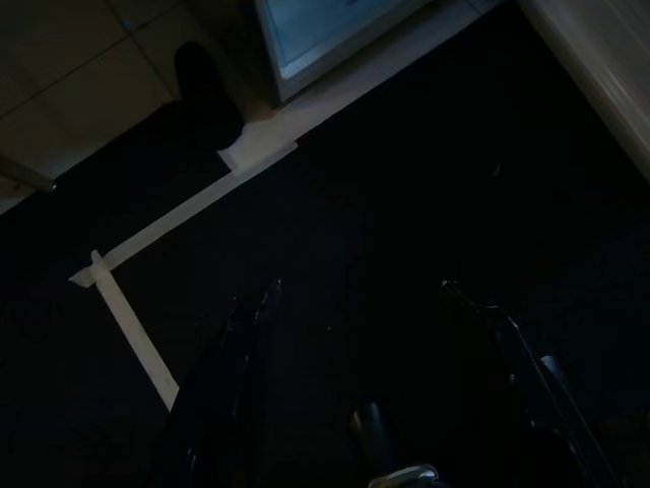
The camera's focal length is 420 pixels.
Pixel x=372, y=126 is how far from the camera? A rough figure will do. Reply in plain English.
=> The distance between the lens and pixel x=372, y=126 is 76 cm.
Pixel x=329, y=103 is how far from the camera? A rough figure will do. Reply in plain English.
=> The distance between the lens and pixel x=329, y=103 is 77 cm.
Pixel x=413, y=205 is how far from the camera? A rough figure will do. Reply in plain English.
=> The distance between the lens and pixel x=413, y=205 is 73 cm.
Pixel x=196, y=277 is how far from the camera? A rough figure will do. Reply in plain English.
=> The distance between the lens and pixel x=196, y=277 is 72 cm.
